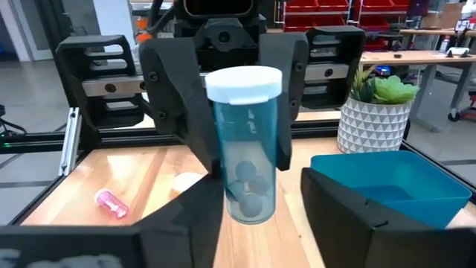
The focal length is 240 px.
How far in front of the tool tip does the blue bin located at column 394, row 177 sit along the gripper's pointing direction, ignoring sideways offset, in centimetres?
about 27.8 cm
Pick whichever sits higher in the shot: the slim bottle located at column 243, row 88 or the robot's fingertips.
the slim bottle located at column 243, row 88
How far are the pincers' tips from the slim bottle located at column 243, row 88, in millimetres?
about 48 mm
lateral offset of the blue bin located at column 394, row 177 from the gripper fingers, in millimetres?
right 266 mm
